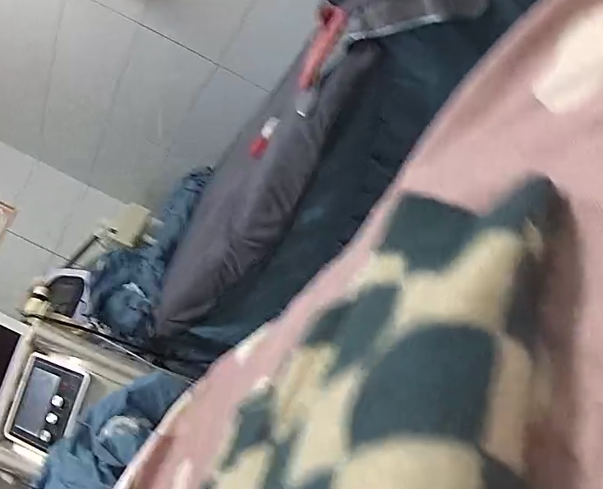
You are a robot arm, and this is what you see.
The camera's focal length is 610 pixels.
Tell me the distance from the viewpoint to the spot at column 150, row 302. Give it in m.
1.9 m.

How much distance lies between the spot at column 14, row 323 and the spot at column 390, row 34, point to point in m?
1.2 m.

Compute the depth of the spot at column 154, row 24 in camera coordinates. Give it in m.
1.8 m.

What distance is the spot at column 184, row 209 from the camera at in m?
2.3 m.

Estimate the real-world distance between the spot at column 43, row 322 and the spot at column 154, row 24. Give it in m.
1.0 m.

